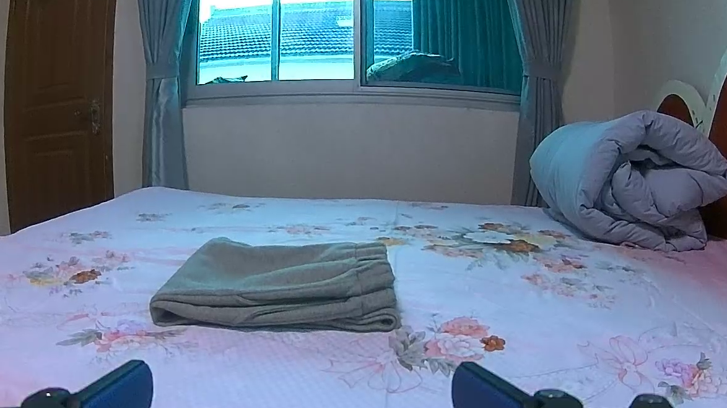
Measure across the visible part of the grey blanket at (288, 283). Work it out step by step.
Real size ≈ 28.1 cm
Opposite edges: (168, 280), (393, 287)
Size in the image = sqrt((393 - 168)^2 + (287 - 280)^2) = 225 px
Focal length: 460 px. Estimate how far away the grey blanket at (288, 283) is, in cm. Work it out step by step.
Depth = focal length * real size / size in the image = 460 * 28.1 / 225 = 57.4 cm
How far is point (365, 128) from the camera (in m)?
1.90
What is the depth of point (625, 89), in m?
1.52
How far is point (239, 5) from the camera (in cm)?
194.9
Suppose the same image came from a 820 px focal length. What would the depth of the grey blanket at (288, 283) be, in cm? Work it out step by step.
Depth = focal length * real size / size in the image = 820 * 28.1 / 225 = 102.4 cm
